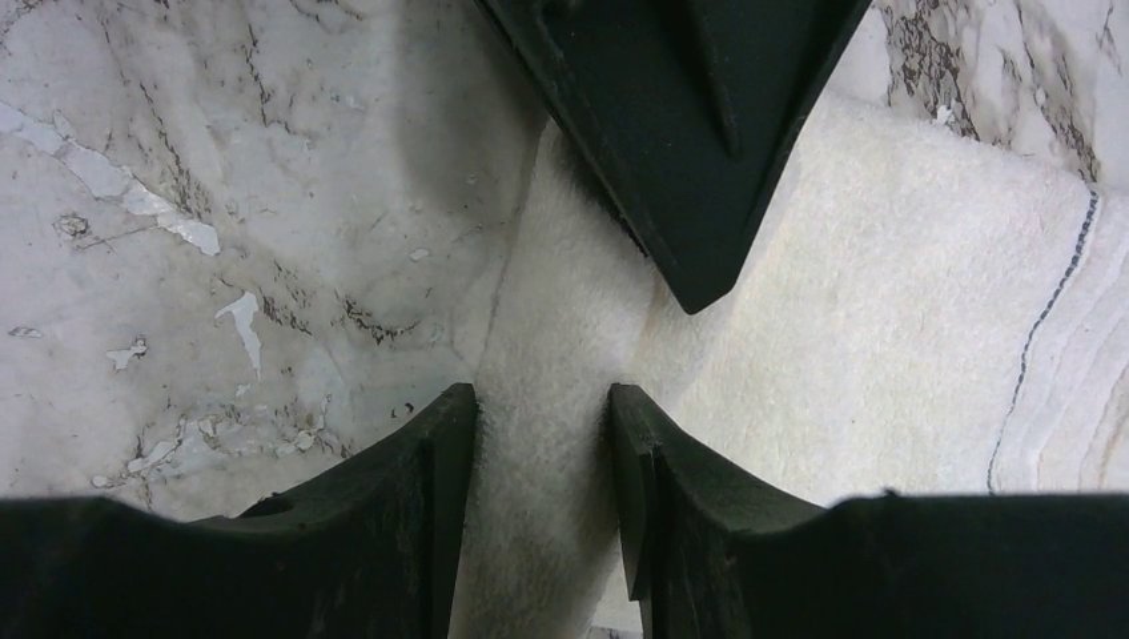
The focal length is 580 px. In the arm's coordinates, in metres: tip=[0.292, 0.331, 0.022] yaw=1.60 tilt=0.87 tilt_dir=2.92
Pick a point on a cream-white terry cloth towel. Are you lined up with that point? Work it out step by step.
Cream-white terry cloth towel: at (903, 362)
Spot straight below the gripper: (542, 394)
Gap right in the picture ≈ 0.112 m
Gap up in the picture ≈ 0.005 m
Picture right, in the arm's axes = (cos(yaw), sin(yaw)) = (cos(1.60), sin(1.60)) = (-0.029, 1.000)
Picture up, in the arm's axes = (-sin(yaw), cos(yaw)) = (-1.000, -0.029)
Move = gap right · picture right + gap up · picture up = 0.112 · (-0.029, 1.000) + 0.005 · (-1.000, -0.029) = (-0.008, 0.112) m
Target = tip + move = (0.292, 0.331) + (-0.008, 0.112) = (0.284, 0.443) m
Distance to move = √((-0.008)² + 0.112²) = 0.112 m
Lined up (within 0.02 m)? 0.112 ≥ 0.02, so no
